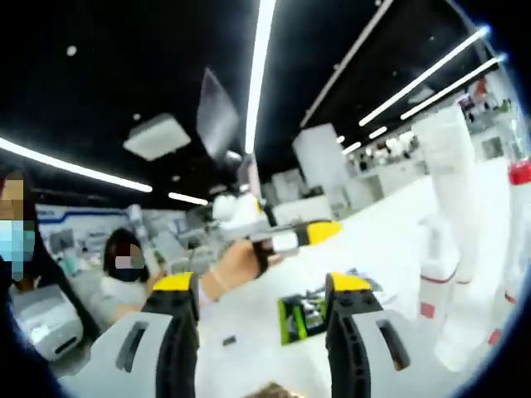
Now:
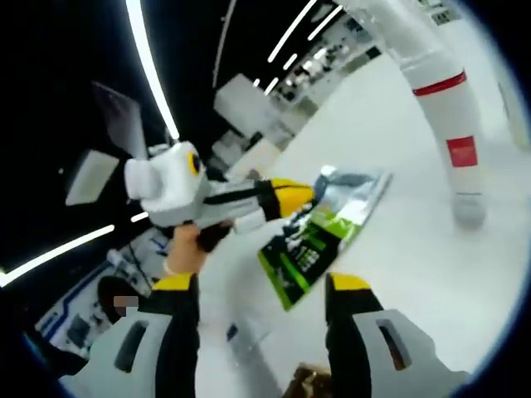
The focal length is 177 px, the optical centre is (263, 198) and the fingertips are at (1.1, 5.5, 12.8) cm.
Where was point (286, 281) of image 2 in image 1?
[291, 327]
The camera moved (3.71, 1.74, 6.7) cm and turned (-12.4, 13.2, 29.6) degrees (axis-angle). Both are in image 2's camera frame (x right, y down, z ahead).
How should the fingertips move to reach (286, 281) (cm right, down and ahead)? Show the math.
Same point in image 1: (291, 327)
Lens distortion: too large to triangulate
Depth ≈ 15.8 cm
Right of the camera ≈ 2.3 cm
Down from the camera ≈ 8.1 cm
Offset = (right, down, depth) − fingertips = (2.3, 8.1, 15.8) − (1.1, 5.5, 12.8) = (1.2, 2.6, 3.0) cm
Between the fingers? no
